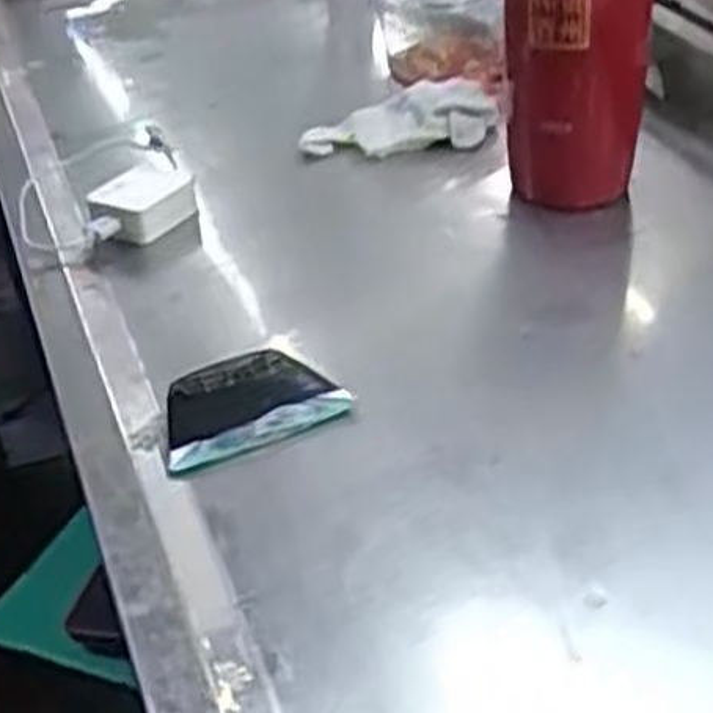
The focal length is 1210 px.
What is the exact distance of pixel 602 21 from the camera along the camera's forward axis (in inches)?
27.69

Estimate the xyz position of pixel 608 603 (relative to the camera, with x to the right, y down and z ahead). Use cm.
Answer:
(9.7, 9.5, 46.2)

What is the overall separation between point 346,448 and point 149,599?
0.132 metres

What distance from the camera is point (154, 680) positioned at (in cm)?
43.7

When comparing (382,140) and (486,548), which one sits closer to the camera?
(486,548)

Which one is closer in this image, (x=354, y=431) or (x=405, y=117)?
(x=354, y=431)

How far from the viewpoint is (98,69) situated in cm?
106.4

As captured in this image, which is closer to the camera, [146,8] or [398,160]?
[398,160]

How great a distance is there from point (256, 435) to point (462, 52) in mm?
520

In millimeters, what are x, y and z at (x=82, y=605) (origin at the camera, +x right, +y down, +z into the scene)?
(-191, 173, 835)

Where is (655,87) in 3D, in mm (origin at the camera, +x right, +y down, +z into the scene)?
(233, -209, 952)

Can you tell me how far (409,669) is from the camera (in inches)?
17.15

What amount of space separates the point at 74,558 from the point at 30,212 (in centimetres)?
26.9

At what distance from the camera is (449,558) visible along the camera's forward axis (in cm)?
48.2

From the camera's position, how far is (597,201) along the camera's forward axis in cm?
76.7

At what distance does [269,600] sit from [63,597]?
1.366 feet

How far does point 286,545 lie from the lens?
495 millimetres

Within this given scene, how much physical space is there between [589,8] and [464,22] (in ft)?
0.923

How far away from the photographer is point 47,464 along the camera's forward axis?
1776mm

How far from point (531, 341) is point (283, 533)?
19.4 centimetres

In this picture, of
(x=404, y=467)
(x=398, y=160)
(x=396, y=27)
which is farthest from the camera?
(x=396, y=27)

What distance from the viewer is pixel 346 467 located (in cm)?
54.5

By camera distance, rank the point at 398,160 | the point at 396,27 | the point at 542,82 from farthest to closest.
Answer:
1. the point at 396,27
2. the point at 398,160
3. the point at 542,82
